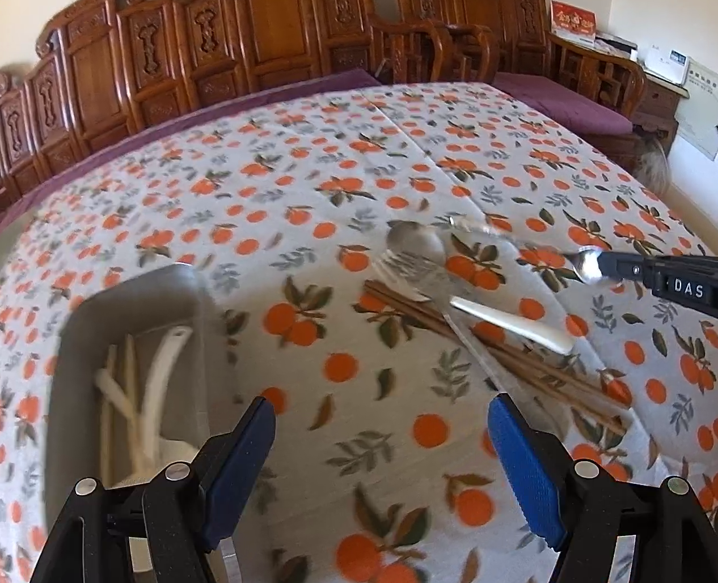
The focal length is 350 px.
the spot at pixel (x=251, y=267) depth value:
0.284 metres
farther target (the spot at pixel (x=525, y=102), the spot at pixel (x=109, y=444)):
The spot at pixel (x=525, y=102)
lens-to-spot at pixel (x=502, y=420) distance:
0.095 metres
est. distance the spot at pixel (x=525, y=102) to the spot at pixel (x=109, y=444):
1.101 metres
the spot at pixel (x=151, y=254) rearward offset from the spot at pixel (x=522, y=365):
0.107 metres
